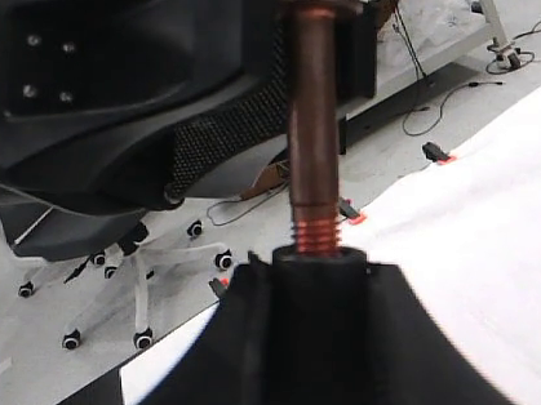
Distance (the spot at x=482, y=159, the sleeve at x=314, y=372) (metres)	0.633
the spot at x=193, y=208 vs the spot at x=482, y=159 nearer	spot at x=482, y=159
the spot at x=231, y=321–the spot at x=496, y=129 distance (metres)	0.688
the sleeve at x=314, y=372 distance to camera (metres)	0.108
